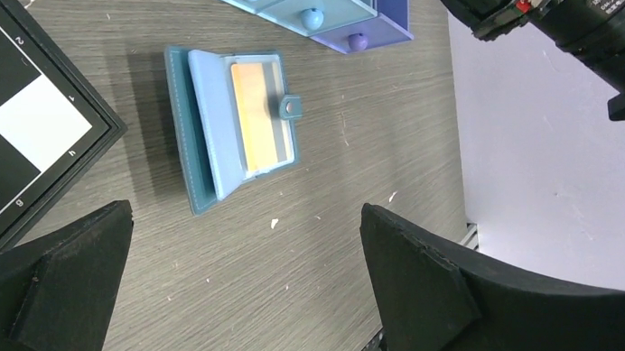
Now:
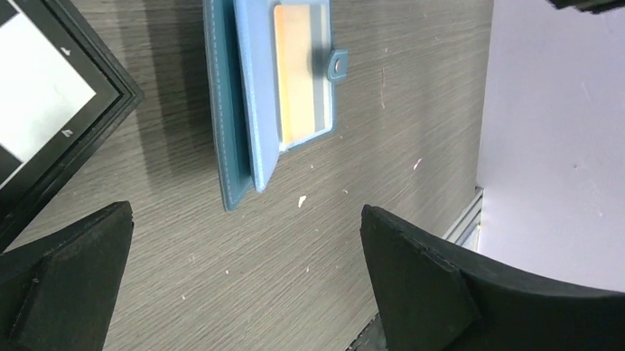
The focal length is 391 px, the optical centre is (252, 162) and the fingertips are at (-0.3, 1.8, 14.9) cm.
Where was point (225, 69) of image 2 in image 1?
[186, 108]
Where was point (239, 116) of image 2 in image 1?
[201, 143]
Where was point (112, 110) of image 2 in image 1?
[104, 137]
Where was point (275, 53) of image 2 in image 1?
[234, 100]
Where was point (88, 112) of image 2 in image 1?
[86, 139]
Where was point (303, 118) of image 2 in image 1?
[265, 151]
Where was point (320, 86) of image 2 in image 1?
[278, 125]
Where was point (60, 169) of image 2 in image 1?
[66, 178]
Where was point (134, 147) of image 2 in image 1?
[123, 171]
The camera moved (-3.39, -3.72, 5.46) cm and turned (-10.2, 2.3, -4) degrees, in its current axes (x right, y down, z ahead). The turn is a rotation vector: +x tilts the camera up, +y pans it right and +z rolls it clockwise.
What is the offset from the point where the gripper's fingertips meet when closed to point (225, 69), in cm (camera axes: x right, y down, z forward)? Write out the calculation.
In image 1: (186, 108)
Lens distortion: small
Corrected for the turn = (186, 108) rotated by (10.2, -2.3, 4) degrees = (173, 28)
Shift in x = 173 − 225 = -52 px
Pixels from centre = 173 − 252 = -79 px
Depth = (focal length × move right − pixels from centre × move ahead) ÷ shift = (391 × (-3.39) − (-79) × 5.46) ÷ (-52) = (-1325.49 − (-431.34)) ÷ (-52) = -894.15 ÷ (-52) = 17.2 cm
Right of the camera = (x − centre x) × depth ÷ focal length = (225 − 252) × 17.2 ÷ 391 = -1.2 cm
Down from the camera = (y − centre y) × depth ÷ focal length = (69 − 162) × 17.2 ÷ 391 = -4.1 cm
Offset = (right, down, depth) − fingertips = (-1.2, -4.1, 17.2) − (-0.3, 1.8, 14.9) = (-0.9, -5.9, 2.3) cm
Would closing now pinch that exact spot? no
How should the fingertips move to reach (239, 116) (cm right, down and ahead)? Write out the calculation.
In image 1: (201, 143)
Lens distortion: small
Corrected for the turn = (201, 143) rotated by (10.2, -2.3, 4) degrees = (187, 67)
Shift in x = 187 − 239 = -52 px
Pixels from centre = 187 − 252 = -65 px
Depth = (focal length × move right − pixels from centre × move ahead) ÷ shift = (391 × (-3.39) − (-65) × 5.46) ÷ (-52) = (-1325.49 − (-354.9)) ÷ (-52) = -970.59 ÷ (-52) = 18.7 cm
Right of the camera = (x − centre x) × depth ÷ focal length = (239 − 252) × 18.7 ÷ 391 = -0.6 cm
Down from the camera = (y − centre y) × depth ÷ focal length = (116 − 162) × 18.7 ÷ 391 = -2.2 cm
Offset = (right, down, depth) − fingertips = (-0.6, -2.2, 18.7) − (-0.3, 1.8, 14.9) = (-0.3, -4.0, 3.8) cm
Would closing now pinch that exact spot? no
